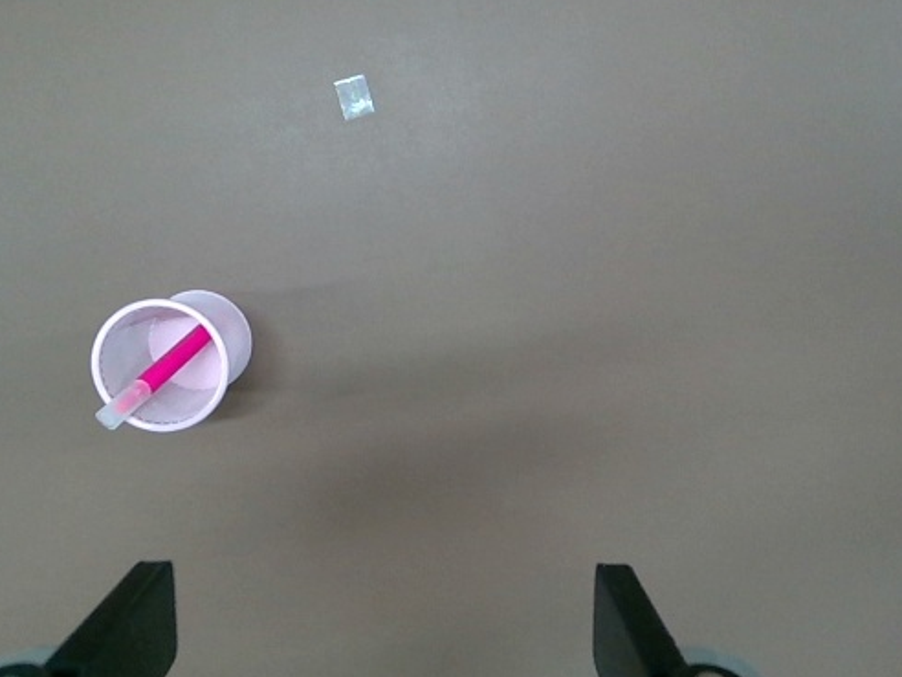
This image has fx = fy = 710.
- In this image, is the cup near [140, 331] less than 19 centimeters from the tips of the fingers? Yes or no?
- No.
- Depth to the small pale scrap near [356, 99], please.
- 54.0 centimeters.
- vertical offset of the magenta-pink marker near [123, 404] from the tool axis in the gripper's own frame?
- Down by 2.7 centimeters.
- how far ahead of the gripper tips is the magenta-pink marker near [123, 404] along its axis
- 30.6 centimeters.
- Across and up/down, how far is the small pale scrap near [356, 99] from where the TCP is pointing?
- Left by 4.8 centimeters, then up by 18.9 centimeters.
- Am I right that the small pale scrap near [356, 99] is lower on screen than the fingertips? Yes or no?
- No.
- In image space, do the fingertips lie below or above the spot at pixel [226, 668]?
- Above.
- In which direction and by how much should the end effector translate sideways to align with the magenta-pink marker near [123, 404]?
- Left by 19.6 centimeters.
